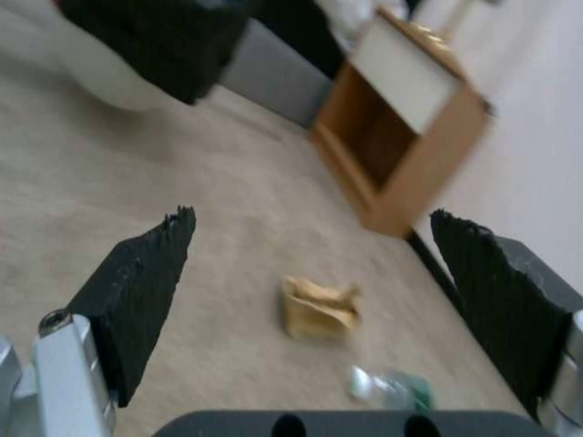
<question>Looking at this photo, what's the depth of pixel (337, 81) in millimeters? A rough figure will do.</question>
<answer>1121</answer>
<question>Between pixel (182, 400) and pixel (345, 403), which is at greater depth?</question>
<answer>pixel (345, 403)</answer>
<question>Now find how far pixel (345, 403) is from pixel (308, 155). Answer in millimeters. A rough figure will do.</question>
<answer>733</answer>
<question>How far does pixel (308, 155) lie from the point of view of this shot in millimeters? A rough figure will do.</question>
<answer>1082</answer>
